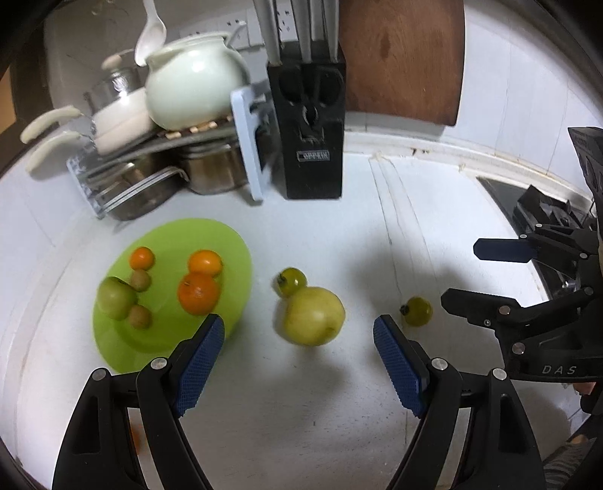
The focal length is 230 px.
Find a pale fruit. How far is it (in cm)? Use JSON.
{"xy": [315, 315], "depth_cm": 16.6}
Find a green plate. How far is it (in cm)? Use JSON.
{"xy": [126, 348], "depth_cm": 17.9}
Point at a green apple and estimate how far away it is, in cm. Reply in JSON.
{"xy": [116, 296], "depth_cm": 19.0}
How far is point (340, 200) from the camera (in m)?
0.330
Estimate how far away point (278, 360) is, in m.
0.185
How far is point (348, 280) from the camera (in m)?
0.236
